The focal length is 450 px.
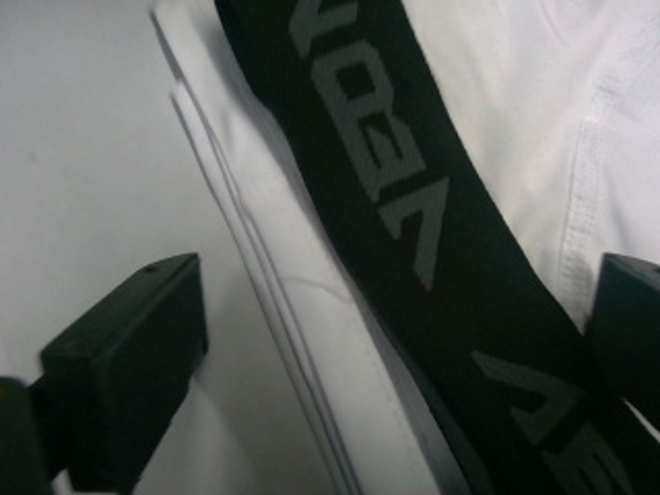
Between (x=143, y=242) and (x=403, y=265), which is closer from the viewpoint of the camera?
(x=403, y=265)

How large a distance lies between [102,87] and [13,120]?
0.90 inches

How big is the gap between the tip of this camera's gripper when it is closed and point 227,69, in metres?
0.065

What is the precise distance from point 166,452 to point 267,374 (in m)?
0.026

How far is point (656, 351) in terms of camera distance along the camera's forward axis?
66 millimetres

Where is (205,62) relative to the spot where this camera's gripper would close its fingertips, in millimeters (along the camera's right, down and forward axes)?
(-46, -53, 3)

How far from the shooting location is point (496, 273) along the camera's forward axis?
0.289ft

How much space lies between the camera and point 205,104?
11.2 cm

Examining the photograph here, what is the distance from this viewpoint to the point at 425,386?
83mm

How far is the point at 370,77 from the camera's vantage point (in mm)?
92

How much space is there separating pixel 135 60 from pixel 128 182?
35 mm

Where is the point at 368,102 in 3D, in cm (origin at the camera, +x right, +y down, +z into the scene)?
(0.8, -3.0, 9.1)

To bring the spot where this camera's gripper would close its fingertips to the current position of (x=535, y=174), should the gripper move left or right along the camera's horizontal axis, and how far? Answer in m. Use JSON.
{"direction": "right", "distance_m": 0.032}

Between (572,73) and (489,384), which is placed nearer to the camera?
(489,384)

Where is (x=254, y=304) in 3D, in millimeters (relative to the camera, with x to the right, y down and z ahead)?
(-17, 13, 104)

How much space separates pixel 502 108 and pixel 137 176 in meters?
0.089

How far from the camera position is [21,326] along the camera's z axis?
103 millimetres

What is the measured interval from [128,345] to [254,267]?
4.4cm

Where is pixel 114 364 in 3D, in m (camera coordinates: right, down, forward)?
(-0.028, 0.015, 0.060)

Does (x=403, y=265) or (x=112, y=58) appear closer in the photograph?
(x=403, y=265)

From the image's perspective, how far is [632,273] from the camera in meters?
0.072

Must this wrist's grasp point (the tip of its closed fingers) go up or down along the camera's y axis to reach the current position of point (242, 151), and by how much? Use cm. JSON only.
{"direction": "up", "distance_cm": 2.9}

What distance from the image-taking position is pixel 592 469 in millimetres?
76

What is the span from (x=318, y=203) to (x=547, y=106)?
6.0 centimetres

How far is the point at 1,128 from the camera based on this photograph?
11.6 centimetres
